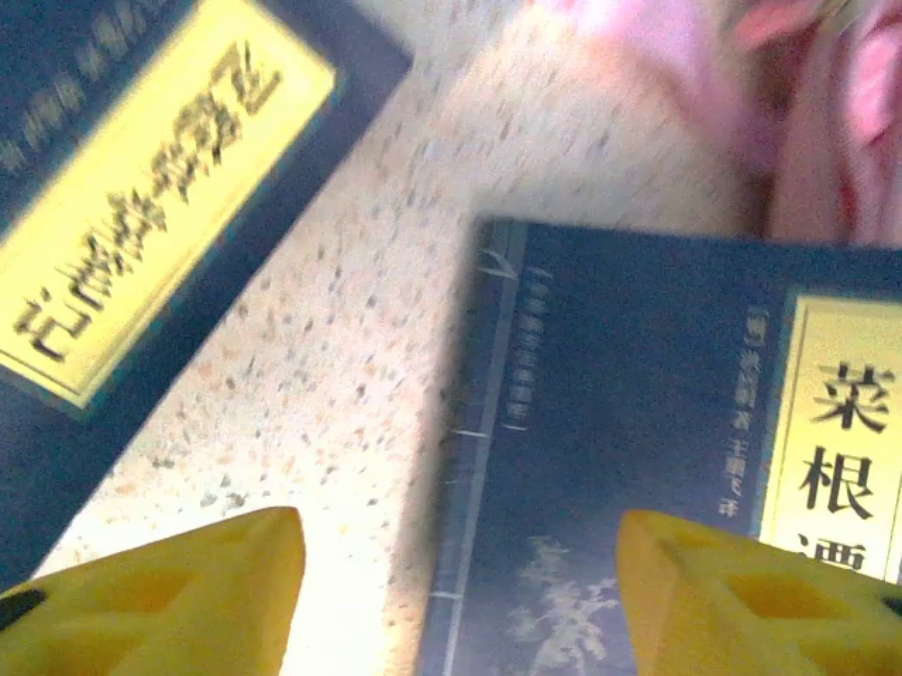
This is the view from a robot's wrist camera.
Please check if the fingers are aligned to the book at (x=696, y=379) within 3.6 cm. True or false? false
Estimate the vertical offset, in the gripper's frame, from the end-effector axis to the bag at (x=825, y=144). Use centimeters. 4.7 cm up
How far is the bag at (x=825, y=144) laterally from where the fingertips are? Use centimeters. 12.8 cm to the right
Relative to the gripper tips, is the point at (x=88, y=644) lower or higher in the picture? lower
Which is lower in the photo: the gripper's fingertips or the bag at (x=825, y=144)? the gripper's fingertips
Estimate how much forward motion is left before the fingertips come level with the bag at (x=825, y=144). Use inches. 5.3 in
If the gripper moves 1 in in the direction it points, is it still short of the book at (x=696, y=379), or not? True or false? true
